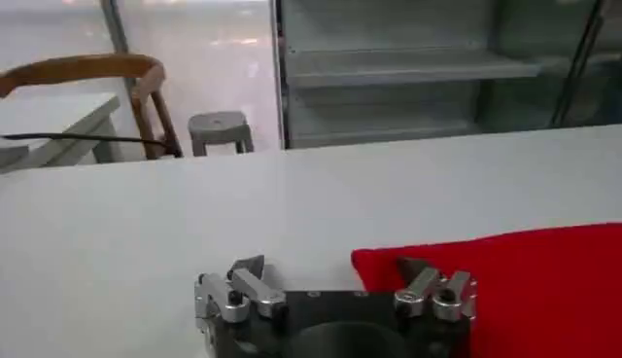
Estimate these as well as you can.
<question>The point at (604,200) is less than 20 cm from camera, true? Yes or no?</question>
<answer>No.</answer>
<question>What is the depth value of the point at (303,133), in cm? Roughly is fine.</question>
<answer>~148 cm.</answer>
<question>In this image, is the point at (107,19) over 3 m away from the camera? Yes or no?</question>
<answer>No.</answer>
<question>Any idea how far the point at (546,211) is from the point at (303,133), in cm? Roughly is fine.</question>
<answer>~125 cm.</answer>
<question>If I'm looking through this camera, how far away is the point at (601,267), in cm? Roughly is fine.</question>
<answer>~22 cm.</answer>
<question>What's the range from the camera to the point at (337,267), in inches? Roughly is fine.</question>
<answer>~9 in.</answer>
